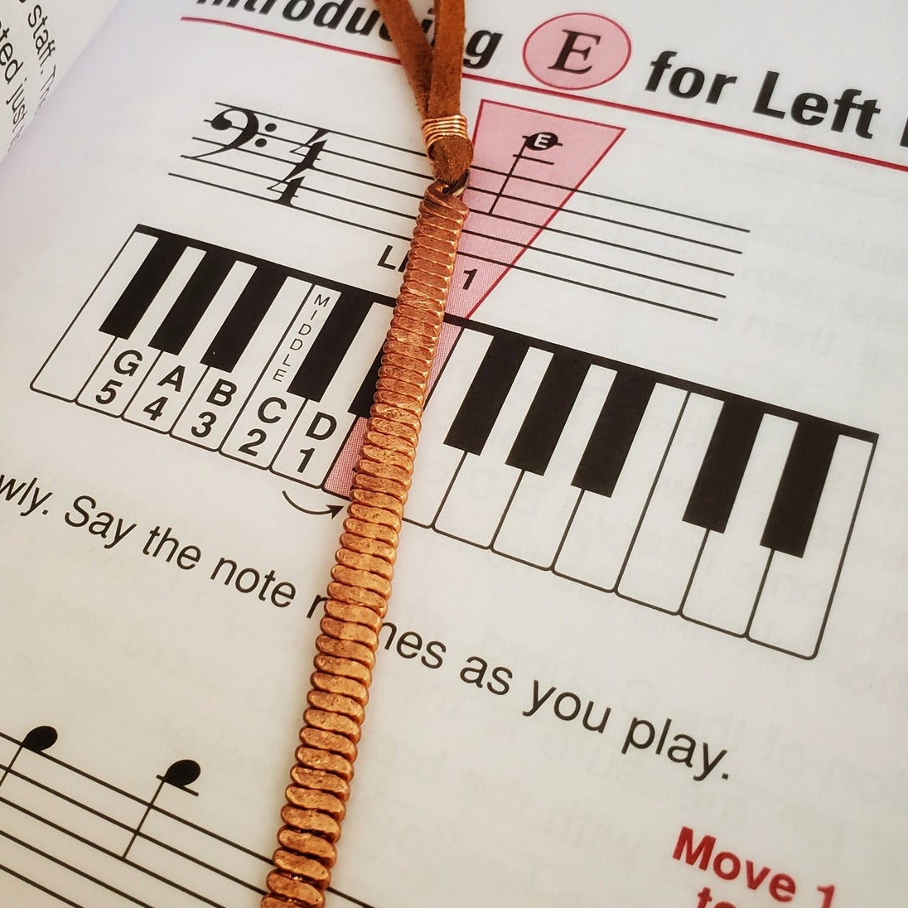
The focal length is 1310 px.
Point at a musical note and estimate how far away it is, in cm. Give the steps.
Location: (174, 778)
Edge pixels: (123, 856), (193, 760)
Span in pixels = sqrt((193 - 123)^2 + (856 - 760)^2) = 119 px
Real span: about 1.2 cm
Depth = focal length * real span / span in pixels = 1310 * 1.2 / 119 = 13.2 cm
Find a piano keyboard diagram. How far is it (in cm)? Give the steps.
Location: (486, 436)
Edge pixels: (79, 310), (846, 549)
Span in pixels = sqrt((846 - 79)^2 + (549 - 310)^2) = 803 px
Real span: about 9.1 cm
Depth = focal length * real span / span in pixels = 1310 * 9.1 / 803 = 14.8 cm
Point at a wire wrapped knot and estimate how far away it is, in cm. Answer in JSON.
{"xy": [449, 150], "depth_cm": 16.1}
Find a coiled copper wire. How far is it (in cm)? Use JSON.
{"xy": [359, 583], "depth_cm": 14.0}
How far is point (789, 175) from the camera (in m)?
0.16
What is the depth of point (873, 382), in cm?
14.6
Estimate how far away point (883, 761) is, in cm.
12.9
